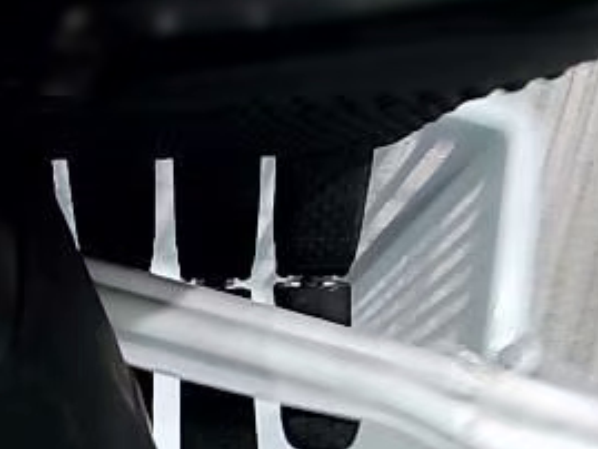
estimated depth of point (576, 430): 127 mm.
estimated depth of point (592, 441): 128 mm.
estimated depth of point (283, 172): 113 mm.
